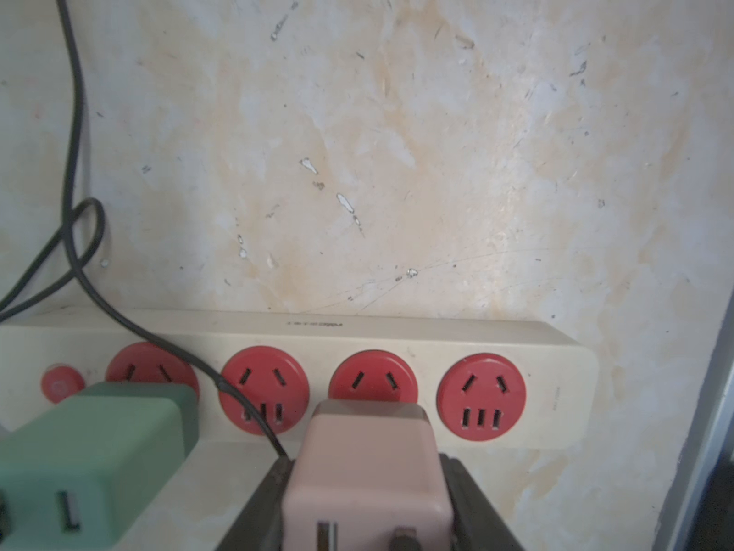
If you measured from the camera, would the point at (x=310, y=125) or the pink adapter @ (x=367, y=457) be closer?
the pink adapter @ (x=367, y=457)

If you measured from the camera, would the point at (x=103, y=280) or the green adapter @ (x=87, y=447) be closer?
the green adapter @ (x=87, y=447)

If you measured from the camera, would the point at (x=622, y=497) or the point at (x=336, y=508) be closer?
the point at (x=336, y=508)

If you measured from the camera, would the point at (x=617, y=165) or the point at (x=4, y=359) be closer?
the point at (x=4, y=359)

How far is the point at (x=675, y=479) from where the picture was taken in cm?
~17.2 centimeters

